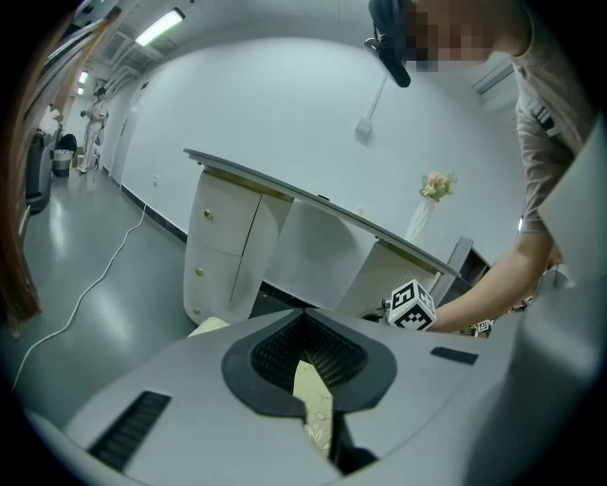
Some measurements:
Tell me the distance from the viewpoint to pixel (241, 127). (Unit: centimeters) A rough figure will do. Leave out the unit.
84
Need the closer of pixel (323, 358) and pixel (384, 117) to the camera.
pixel (323, 358)
How far back from the lens is pixel (248, 294)? (Unit: centimeters) A rough figure will do. Leave out the unit.
60
pixel (178, 228) further from lens than pixel (305, 144)
yes
Distance from camera to pixel (177, 183): does it exceed 60 centimeters?
yes
